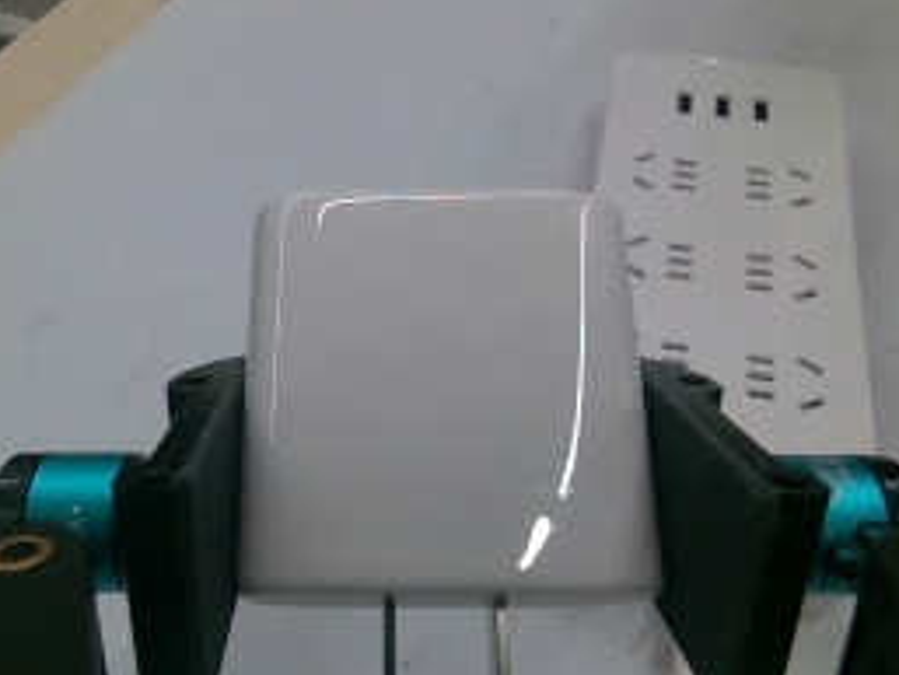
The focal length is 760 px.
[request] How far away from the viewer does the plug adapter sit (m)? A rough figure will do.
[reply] ~0.09m
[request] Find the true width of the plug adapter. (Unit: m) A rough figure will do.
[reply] ~0.05m
